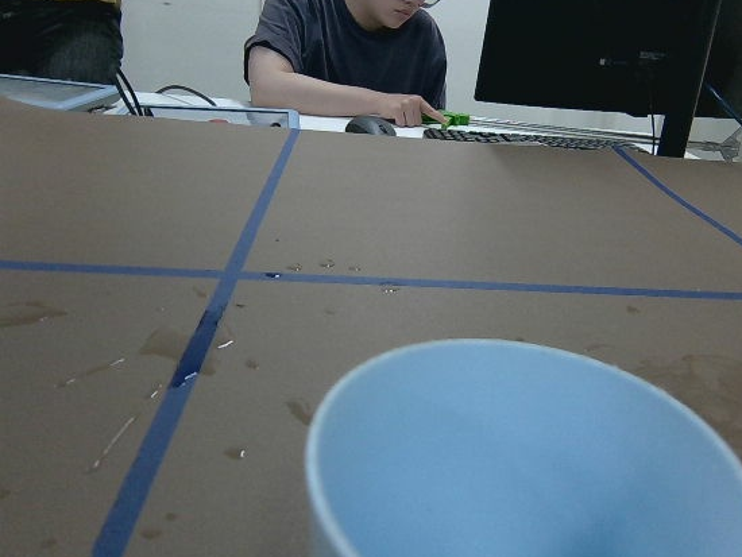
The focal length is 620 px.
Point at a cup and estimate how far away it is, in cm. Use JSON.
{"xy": [456, 451], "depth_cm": 16.9}
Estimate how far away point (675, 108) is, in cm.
85.4
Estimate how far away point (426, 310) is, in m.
0.361
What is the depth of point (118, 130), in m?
0.655
